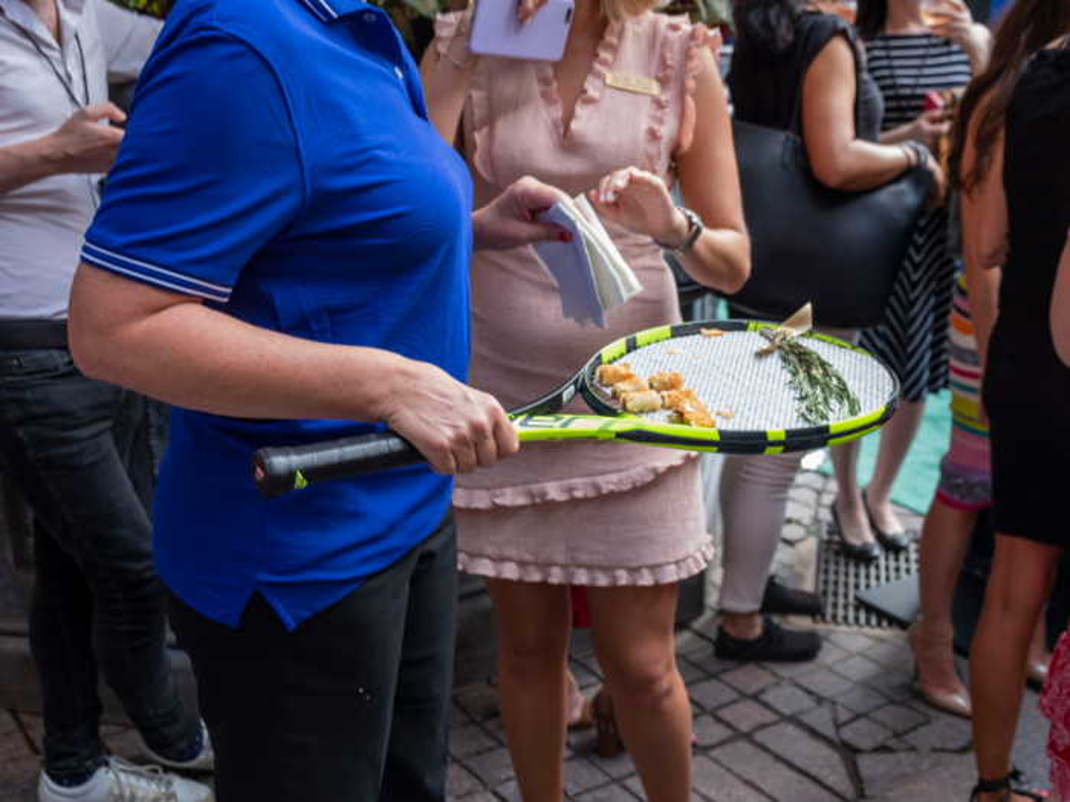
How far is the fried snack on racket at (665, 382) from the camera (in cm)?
164.4
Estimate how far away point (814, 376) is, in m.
1.639
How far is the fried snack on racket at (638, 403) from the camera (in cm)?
154.2
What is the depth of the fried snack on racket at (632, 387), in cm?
161.1
